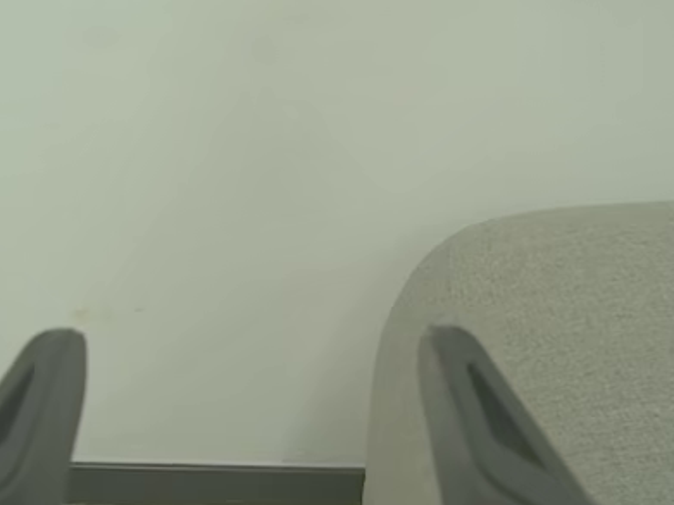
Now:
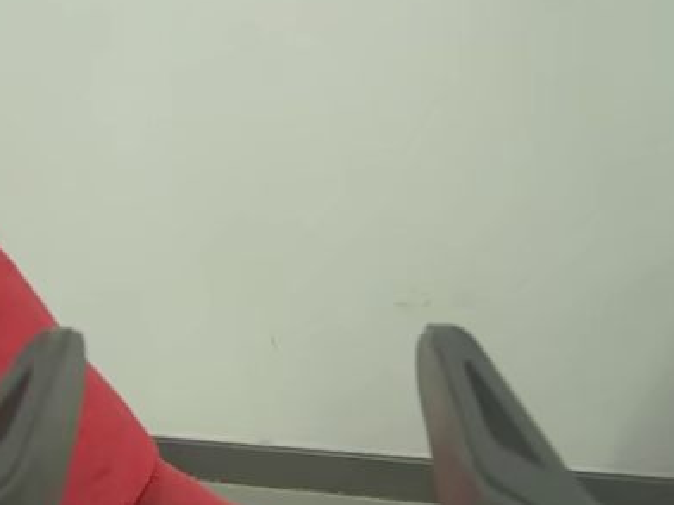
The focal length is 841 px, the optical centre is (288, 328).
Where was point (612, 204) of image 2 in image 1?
[264, 216]
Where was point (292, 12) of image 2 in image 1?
out of view
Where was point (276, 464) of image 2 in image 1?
out of view
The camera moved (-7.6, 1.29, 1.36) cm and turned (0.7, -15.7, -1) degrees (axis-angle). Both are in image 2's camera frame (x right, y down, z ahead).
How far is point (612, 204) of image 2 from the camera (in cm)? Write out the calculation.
In image 1: (264, 216)
Lens distortion: small
Without the rotation = (264, 216) rotated by (-0.7, 15.7, 1) degrees = (501, 225)
Shift in x = 501 - 612 = -111 px
Pixels from centre = 501 - 288 = 213 px
Depth = (focal length * move right - pixels from centre * move ahead) / shift = (841 * (-7.6) - 213 * 1.36) / (-111) = (-6391.6 - 289.68) / (-111) = -6681.28 / (-111) = 60.2 cm
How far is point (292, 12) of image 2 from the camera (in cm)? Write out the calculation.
In image 1: out of view, so can't triangulate
Estimated depth ~ 59.6 cm
